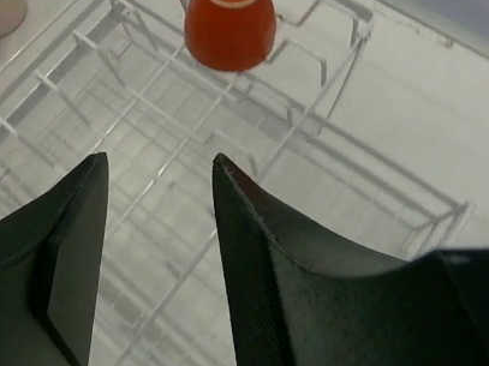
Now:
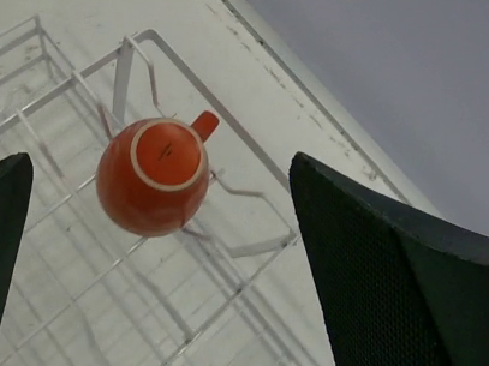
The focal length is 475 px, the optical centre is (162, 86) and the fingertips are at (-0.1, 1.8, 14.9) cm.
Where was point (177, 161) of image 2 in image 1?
out of view
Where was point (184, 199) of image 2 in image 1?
[257, 17]
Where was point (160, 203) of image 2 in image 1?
[238, 26]
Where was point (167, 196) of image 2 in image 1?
[242, 13]
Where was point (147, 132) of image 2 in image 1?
out of view
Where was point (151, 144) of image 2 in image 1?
out of view
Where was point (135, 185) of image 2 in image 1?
[215, 15]
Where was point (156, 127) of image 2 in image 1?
out of view
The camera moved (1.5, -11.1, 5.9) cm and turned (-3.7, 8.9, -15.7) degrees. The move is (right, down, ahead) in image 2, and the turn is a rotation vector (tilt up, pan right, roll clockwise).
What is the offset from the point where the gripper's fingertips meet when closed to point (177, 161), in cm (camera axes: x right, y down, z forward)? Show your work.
Same point in image 1: out of view, so can't triangulate
Estimated depth ≈ 23.8 cm
Right of the camera = (x − centre x) × depth / focal length = (177 − 162) × 23.8 / 475 = 0.8 cm
Down from the camera = (y − centre y) × depth / focal length = (161 − 86) × 23.8 / 475 = 3.8 cm
Offset = (right, down, depth) − fingertips = (0.8, 3.8, 23.8) − (-0.1, 1.8, 14.9) = (0.9, 2.0, 8.9) cm
Would closing now pinch that exact spot? no
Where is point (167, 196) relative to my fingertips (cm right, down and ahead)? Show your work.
Same point in image 1: (242, 13)
Lens distortion: small
Corrected for the turn = (242, 13) rotated by (3.7, -8.9, 15.7) degrees = (190, -3)
Disparity in y = -3 − 196 = -199 px
Pixels from centre = -3 − 86 = -89 px
Depth = (focal length × move down − pixels from centre × move ahead) / disparity = (475 × (-11.1) − (-89) × 5.9) / (-199) = (-5272.5 − (-525.1)) / (-199) = -4747.4 / (-199) = 23.9 cm
Right of the camera = (x − centre x) × depth / focal length = (167 − 162) × 23.9 / 475 = 0.3 cm
Down from the camera = (y − centre y) × depth / focal length = (196 − 86) × 23.9 / 475 = 5.5 cm
Offset = (right, down, depth) − fingertips = (0.3, 5.5, 23.9) − (-0.1, 1.8, 14.9) = (0.4, 3.7, 9.0) cm
Would closing now pinch that exact spot? no
